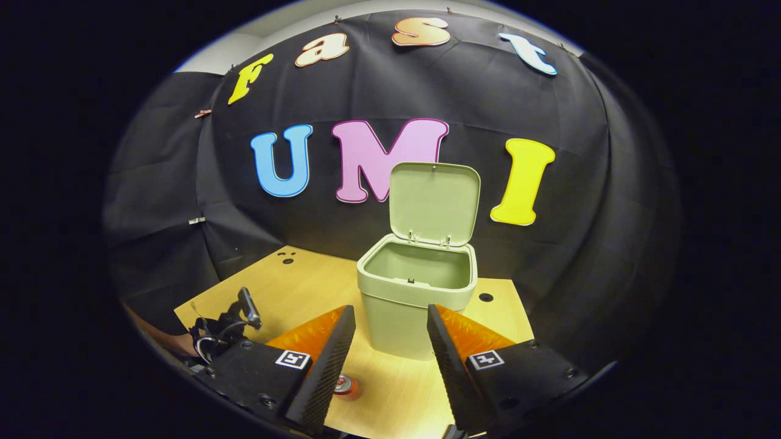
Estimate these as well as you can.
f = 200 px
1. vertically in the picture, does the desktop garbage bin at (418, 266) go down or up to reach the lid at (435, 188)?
up
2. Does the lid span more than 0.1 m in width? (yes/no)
yes
